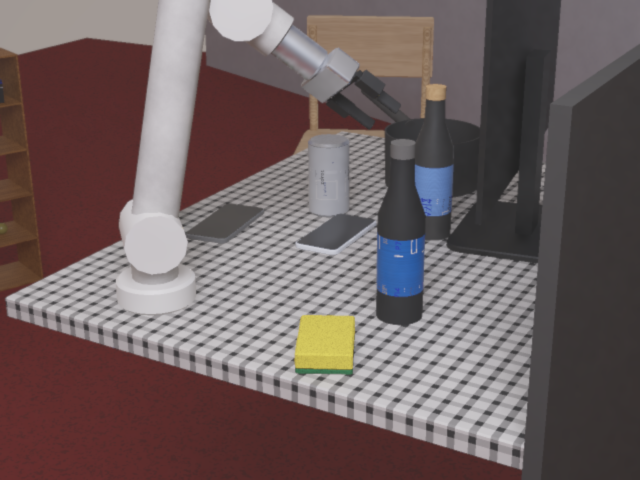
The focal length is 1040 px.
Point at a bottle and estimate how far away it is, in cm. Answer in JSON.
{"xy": [435, 165], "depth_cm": 153.7}
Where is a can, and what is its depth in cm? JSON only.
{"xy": [328, 175], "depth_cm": 164.8}
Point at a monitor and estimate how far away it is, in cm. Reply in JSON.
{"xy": [512, 129], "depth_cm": 146.0}
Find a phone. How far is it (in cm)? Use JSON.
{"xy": [335, 234], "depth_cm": 158.7}
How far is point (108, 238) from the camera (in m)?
3.917
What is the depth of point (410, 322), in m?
1.318
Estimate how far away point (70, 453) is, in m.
2.580
